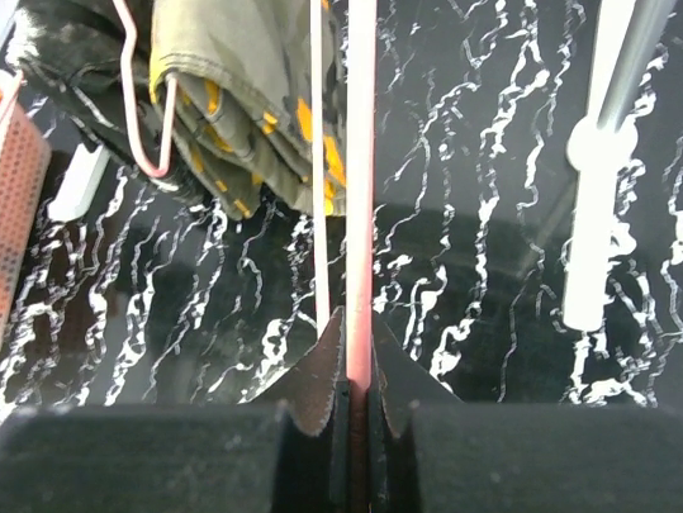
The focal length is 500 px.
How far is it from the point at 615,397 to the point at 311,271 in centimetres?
30.6

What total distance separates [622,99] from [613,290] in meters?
0.169

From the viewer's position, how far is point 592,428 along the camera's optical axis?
0.032 m

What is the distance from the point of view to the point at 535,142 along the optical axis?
1.651 feet

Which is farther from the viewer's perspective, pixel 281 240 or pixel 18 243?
pixel 18 243

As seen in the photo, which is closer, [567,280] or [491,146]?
[567,280]

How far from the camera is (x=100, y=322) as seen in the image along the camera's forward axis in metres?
0.559

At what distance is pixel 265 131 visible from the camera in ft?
1.260

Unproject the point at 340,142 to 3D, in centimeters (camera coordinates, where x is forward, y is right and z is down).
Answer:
(48.1, -0.1, -11.0)

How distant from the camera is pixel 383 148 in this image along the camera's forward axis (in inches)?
21.34

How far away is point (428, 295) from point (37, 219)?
1.601 ft

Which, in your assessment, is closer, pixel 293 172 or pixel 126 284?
pixel 293 172

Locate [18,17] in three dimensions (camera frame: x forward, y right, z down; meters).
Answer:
(0.333, -0.213, -0.158)

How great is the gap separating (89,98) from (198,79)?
9.9cm

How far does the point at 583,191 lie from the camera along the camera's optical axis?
1.522 feet

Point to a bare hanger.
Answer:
[361,137]

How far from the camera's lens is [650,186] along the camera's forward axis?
46.2cm

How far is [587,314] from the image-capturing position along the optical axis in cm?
42.3
